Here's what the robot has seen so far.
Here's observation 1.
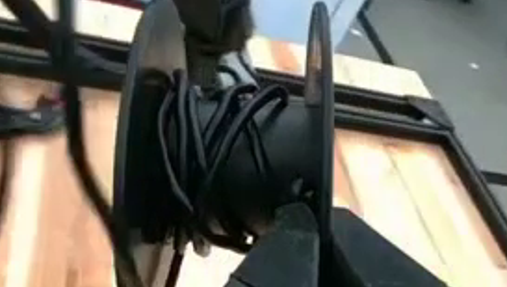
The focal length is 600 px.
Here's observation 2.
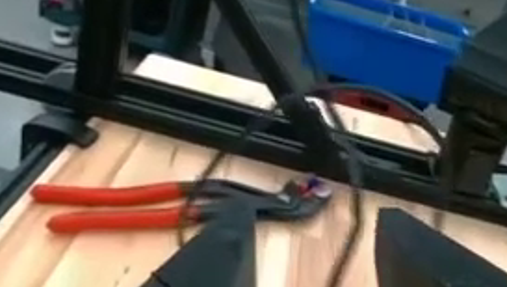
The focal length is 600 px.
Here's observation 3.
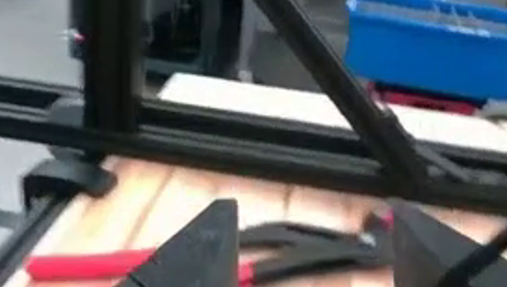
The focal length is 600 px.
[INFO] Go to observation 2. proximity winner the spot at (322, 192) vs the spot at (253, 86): The spot at (322, 192).
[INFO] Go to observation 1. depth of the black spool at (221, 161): 126 mm.
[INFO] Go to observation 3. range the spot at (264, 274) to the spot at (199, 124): 181 mm.
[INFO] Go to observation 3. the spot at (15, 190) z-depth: 1745 mm.
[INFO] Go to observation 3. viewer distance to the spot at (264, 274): 335 mm.
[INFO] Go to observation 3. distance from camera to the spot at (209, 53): 2308 mm.
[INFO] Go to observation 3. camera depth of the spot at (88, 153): 450 mm.
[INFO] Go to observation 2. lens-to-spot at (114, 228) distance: 432 mm.
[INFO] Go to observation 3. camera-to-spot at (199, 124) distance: 485 mm.
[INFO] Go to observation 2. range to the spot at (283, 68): 533 mm.
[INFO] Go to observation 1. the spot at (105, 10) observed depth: 776 mm.
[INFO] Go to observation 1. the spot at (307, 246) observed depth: 85 mm.
